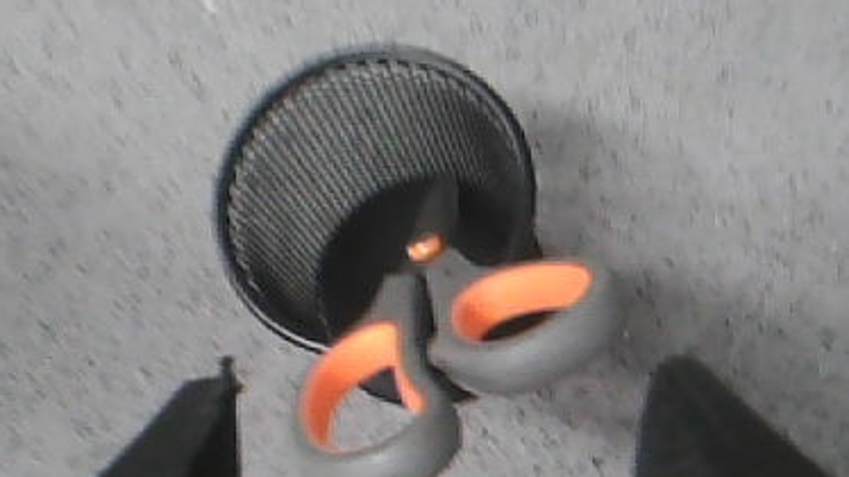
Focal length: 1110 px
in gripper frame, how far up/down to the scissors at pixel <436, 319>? down by 0.055 m
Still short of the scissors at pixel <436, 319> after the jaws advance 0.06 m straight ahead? yes
